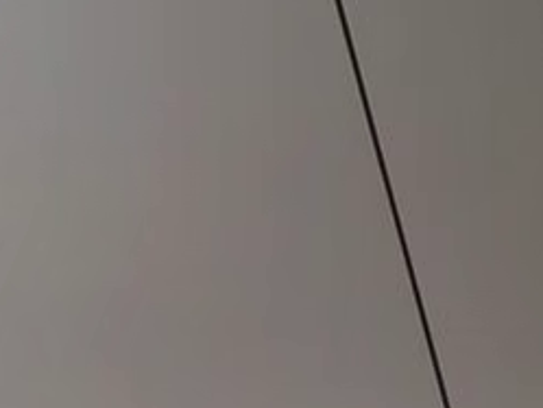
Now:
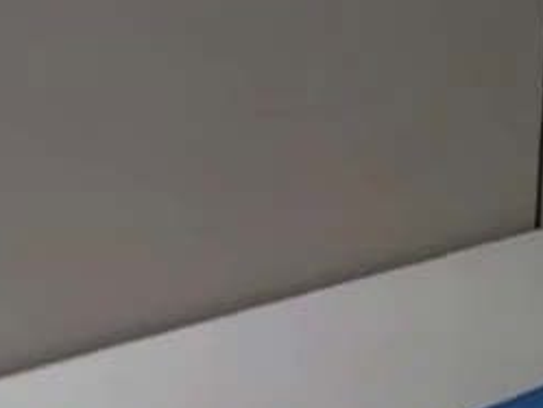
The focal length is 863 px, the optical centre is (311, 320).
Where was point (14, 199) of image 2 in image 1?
out of view
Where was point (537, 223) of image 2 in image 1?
out of view
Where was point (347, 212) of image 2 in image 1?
out of view
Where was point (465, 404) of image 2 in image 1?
out of view
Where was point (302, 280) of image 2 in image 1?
out of view
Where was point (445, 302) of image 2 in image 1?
out of view
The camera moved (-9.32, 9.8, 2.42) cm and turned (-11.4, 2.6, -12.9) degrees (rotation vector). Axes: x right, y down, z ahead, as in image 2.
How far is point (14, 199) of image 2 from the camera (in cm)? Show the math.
Same point in image 1: out of view, so can't triangulate
Depth by eye ≈ 43.8 cm
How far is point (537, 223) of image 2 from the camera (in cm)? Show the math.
Same point in image 1: out of view, so can't triangulate
Depth by eye ≈ 60.3 cm
